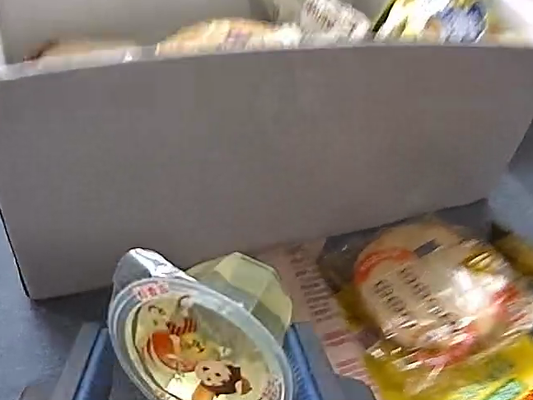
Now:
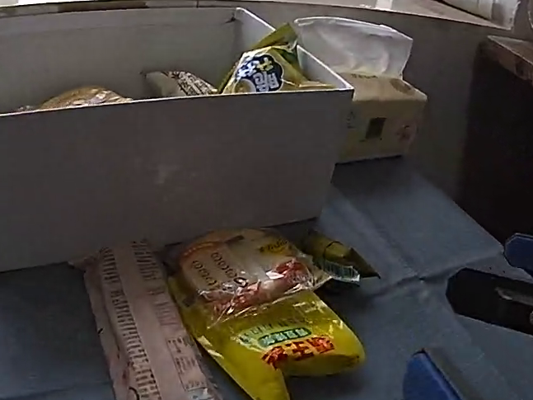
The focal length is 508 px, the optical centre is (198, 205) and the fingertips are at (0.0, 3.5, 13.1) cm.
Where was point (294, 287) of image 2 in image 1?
[513, 326]
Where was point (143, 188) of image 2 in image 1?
[288, 170]
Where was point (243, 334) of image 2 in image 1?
[452, 399]
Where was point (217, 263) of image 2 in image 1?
[411, 287]
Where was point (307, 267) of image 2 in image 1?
[521, 292]
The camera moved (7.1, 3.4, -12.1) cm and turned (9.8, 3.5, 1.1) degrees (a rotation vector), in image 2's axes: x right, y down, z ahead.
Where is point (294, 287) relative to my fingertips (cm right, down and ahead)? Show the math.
Same point in image 1: (513, 326)
Lens distortion: too large to triangulate
Depth ≈ 31.0 cm
Right of the camera ≈ 6.0 cm
Down from the camera ≈ 5.1 cm
From the fingertips = (right, down, depth) - fingertips = (6.0, 5.1, 31.0) - (0.0, 3.5, 13.1) = (6.0, 1.6, 17.9) cm
Between the fingers? no
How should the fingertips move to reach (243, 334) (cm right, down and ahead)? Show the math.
Same point in image 1: (452, 399)
Lens distortion: too large to triangulate
Depth ≈ 29.3 cm
Right of the camera ≈ 2.6 cm
Down from the camera ≈ 7.6 cm
From the fingertips = (right, down, depth) - fingertips = (2.6, 7.6, 29.3) - (0.0, 3.5, 13.1) = (2.6, 4.1, 16.2) cm
Between the fingers? no
